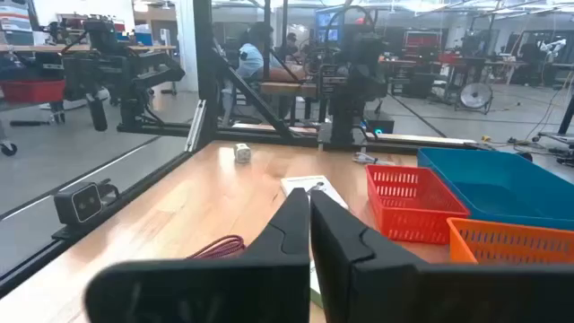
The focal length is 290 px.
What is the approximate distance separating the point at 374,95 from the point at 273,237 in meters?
0.540

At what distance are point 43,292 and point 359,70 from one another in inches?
22.79

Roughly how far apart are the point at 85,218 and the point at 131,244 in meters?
0.081

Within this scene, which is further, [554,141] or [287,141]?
[554,141]

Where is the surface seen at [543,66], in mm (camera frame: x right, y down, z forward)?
(3511, -1303, 3936)

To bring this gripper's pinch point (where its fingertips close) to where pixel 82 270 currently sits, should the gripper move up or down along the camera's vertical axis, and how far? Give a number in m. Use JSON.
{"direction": "down", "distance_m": 0.102}

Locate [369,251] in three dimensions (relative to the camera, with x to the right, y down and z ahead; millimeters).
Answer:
(18, 19, 63)

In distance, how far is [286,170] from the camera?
2.045ft

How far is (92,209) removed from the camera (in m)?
0.401

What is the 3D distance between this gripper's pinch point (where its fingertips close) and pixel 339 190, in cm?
44.7

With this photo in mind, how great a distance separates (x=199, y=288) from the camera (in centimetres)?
3.4

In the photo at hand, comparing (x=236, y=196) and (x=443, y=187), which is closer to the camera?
(x=443, y=187)

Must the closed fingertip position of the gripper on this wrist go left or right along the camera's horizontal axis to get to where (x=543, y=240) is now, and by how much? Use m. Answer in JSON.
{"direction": "right", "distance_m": 0.289}

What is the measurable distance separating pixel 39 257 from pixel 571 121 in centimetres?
514.9

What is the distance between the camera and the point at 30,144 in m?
2.965

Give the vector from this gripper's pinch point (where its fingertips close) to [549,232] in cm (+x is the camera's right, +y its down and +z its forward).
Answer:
(29.3, 6.3, 22.3)

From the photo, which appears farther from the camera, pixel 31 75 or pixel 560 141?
pixel 560 141

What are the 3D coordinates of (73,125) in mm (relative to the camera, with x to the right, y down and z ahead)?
(-2734, -474, 3699)

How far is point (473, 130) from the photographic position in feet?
12.407

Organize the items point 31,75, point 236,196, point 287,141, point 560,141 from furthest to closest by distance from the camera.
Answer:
point 560,141, point 31,75, point 287,141, point 236,196

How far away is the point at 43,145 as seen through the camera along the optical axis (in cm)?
292.9

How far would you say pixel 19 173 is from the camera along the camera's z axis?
2313mm

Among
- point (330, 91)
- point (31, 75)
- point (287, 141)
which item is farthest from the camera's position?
point (31, 75)

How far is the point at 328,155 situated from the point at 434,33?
13.643 feet

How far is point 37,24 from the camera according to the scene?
293.0 cm

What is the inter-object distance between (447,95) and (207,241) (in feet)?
15.395

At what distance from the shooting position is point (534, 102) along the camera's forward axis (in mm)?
4018
